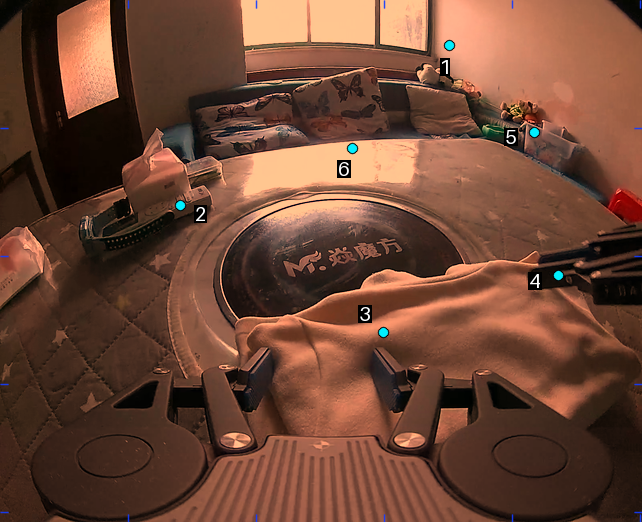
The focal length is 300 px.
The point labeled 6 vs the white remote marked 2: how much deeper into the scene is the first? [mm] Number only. 191
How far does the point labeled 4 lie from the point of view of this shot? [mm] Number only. 166
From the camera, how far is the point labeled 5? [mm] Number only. 1537
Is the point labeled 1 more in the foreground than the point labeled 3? nope
